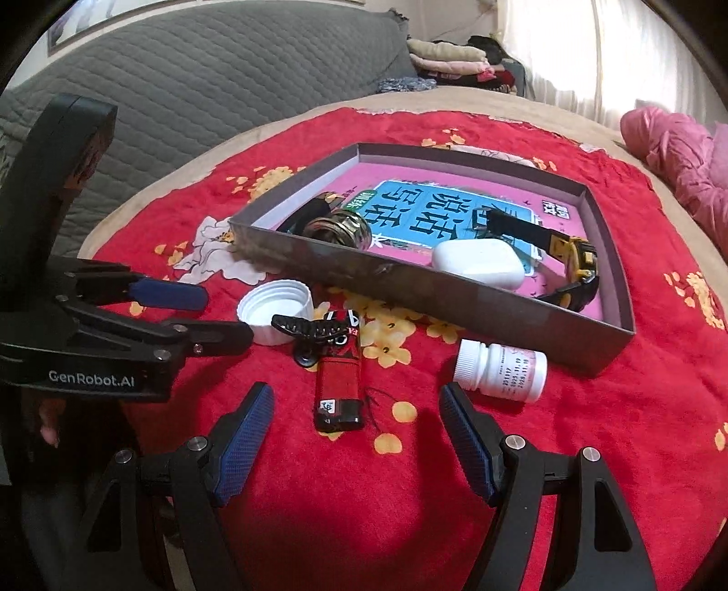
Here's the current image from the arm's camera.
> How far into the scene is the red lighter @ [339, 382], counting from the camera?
13.8 cm.
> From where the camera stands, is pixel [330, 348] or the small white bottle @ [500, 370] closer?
The small white bottle @ [500, 370].
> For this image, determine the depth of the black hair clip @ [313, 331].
15.4 cm.
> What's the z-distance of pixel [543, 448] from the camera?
10.5 cm.
